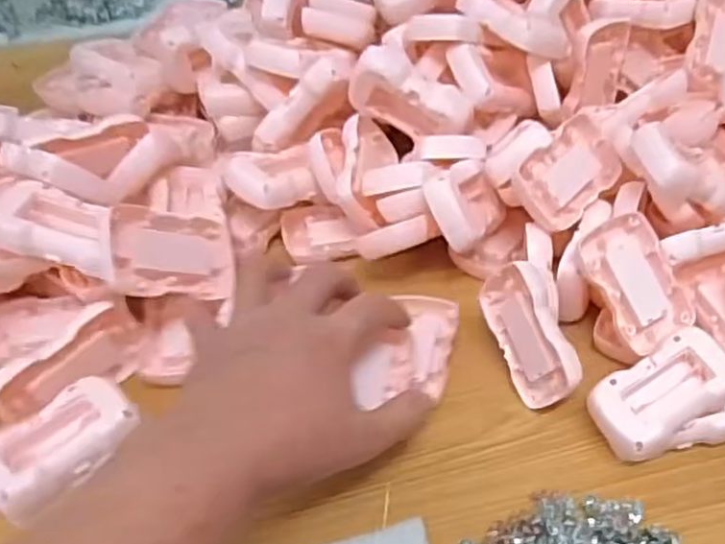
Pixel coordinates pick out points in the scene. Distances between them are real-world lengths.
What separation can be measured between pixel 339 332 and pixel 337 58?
0.943 feet

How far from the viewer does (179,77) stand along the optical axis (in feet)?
2.236

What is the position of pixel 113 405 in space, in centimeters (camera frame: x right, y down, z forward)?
(-14.1, 8.2, 45.1)

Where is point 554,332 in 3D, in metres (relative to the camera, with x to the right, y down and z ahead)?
(0.116, 0.036, 0.411)

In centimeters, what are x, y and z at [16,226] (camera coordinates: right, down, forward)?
(-19.8, -2.1, 48.9)

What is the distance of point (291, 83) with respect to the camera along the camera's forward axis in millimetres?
585

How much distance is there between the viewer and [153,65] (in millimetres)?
695

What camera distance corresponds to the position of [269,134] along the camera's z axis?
58.3cm

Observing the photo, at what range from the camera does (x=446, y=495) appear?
0.401m

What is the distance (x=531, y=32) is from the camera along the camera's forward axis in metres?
0.540

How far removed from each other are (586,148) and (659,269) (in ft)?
0.362

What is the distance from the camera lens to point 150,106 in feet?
2.259

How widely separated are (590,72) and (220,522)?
46.8 centimetres

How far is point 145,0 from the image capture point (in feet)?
2.964

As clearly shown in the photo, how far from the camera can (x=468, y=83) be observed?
55.1 cm

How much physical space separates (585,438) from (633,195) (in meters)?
0.182

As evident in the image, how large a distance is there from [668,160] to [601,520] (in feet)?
0.760
